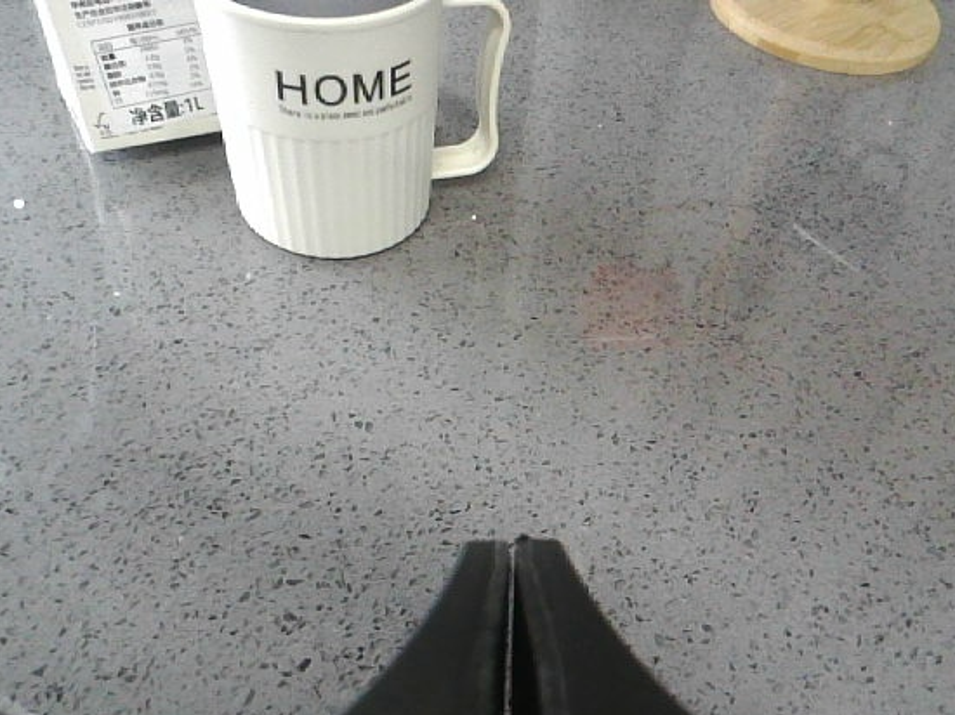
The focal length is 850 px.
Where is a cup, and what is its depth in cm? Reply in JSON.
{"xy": [337, 122], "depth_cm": 28.3}
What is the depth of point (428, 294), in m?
0.323
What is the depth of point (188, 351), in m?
0.292
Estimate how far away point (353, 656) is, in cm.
23.0
